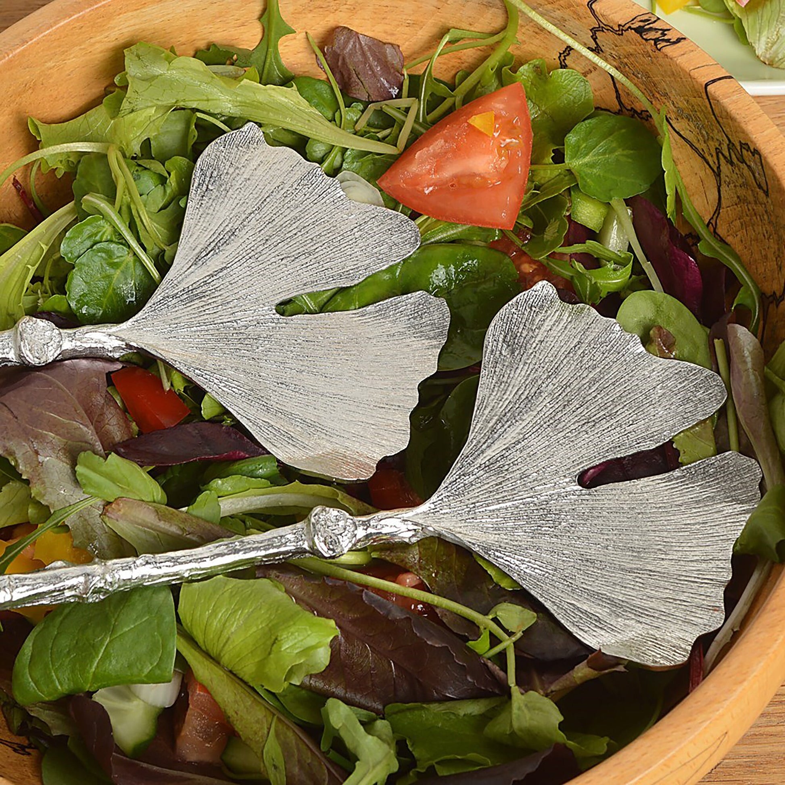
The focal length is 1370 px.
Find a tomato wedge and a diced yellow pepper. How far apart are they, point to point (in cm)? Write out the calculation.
Tomato wedge: pixel (469, 162), depth ≈ 36.6 cm
Diced yellow pepper: pixel (59, 549), depth ≈ 33.3 cm
Gap across the image ≈ 14.2 cm
Depth gap = 36.6 - 33.3 = 3.3 cm
Total distance = √(gap across the image² + depth gap²) = √(14.2² + 3.3²) = 14.6 cm
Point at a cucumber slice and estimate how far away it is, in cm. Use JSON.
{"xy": [129, 718], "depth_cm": 31.8}
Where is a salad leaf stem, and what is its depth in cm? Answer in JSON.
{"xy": [419, 596], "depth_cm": 32.3}
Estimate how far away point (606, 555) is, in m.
0.325
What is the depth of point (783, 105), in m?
0.435
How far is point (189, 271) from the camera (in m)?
0.355
